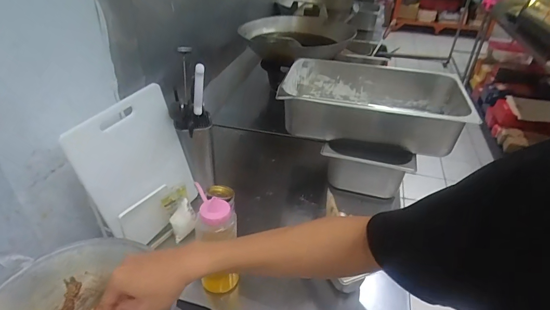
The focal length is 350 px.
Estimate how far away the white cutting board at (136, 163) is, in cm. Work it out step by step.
Endpoints: (82, 122), (150, 243)
Actual size ~ 31.6 cm
Apparent size = sqrt((150 - 82)**2 + (243 - 122)**2) = 139 px
Depth = focal length * actual size / apparent size = 350 * 31.6 / 139 = 79.6 cm
